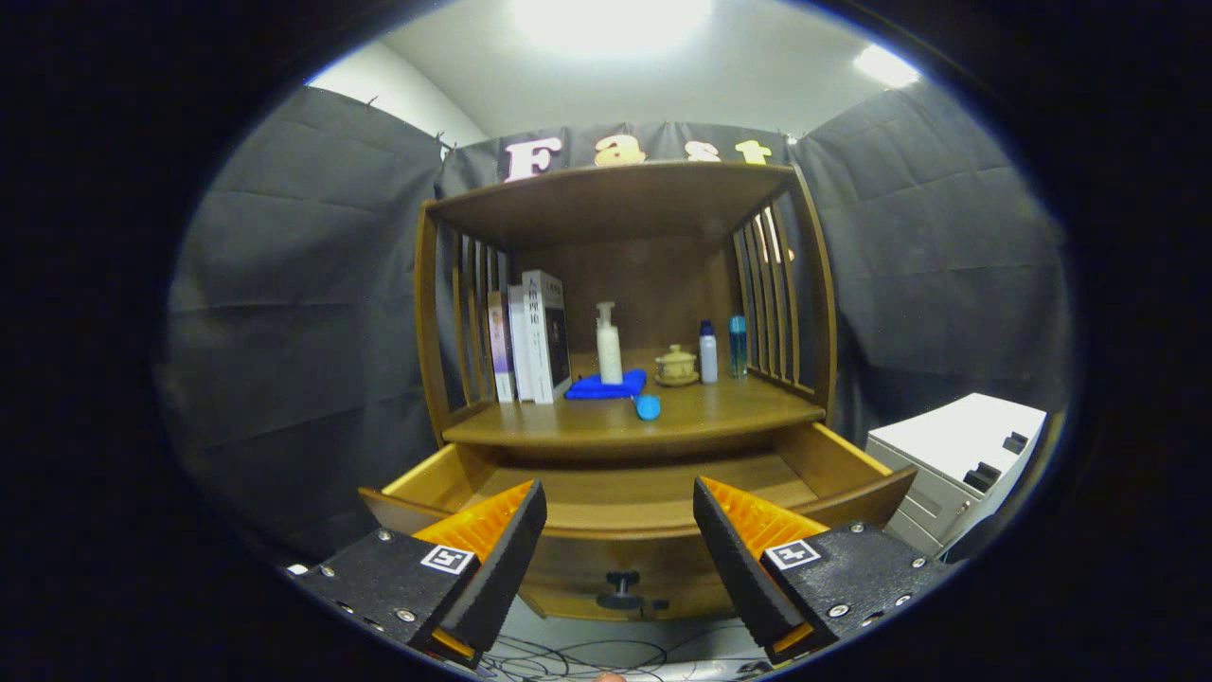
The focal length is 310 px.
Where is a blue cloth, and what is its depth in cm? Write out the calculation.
Pixel: (587, 389)
Edge pixels: (566, 391), (644, 382)
Size in the image = √((644 − 566)² + (391 − 382)²) = 79 px
True size ≈ 14.7 cm
Distance = focal length × true size / size in the image = 310 × 14.7 / 79 = 57.7 cm
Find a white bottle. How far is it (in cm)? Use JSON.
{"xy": [608, 332], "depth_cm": 59.1}
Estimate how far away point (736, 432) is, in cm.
34.0
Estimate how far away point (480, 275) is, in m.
0.544
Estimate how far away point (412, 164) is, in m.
0.815
